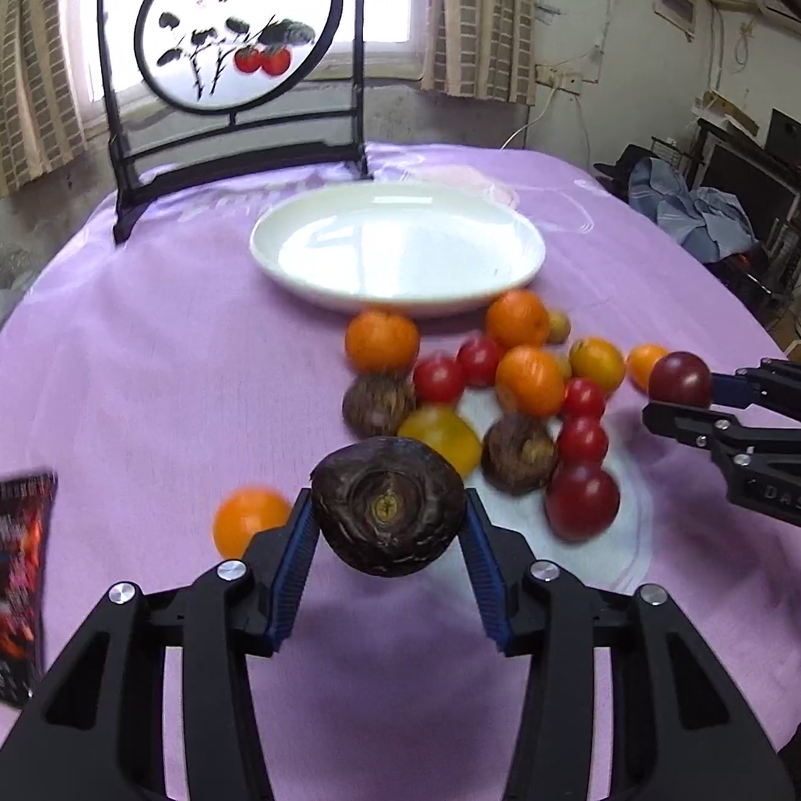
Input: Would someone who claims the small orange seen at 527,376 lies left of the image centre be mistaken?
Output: yes
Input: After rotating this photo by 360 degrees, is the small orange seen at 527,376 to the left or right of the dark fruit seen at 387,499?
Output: right
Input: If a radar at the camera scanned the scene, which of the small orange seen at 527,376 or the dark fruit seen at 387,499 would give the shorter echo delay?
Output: the dark fruit
